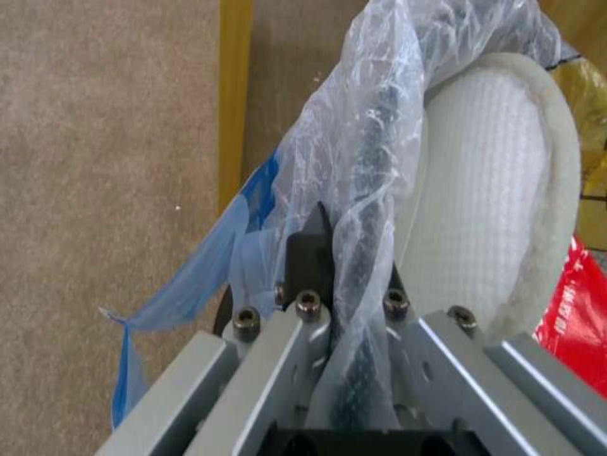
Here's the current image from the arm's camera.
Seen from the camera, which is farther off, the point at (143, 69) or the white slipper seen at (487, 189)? The point at (143, 69).
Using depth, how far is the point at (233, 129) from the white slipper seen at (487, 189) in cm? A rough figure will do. About 23 centimeters.
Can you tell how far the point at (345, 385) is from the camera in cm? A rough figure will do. About 10 centimeters.
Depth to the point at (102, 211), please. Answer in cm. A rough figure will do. About 41 centimeters.
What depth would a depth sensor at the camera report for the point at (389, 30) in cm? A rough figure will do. About 12 centimeters.
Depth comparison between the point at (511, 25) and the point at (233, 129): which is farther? The point at (233, 129).
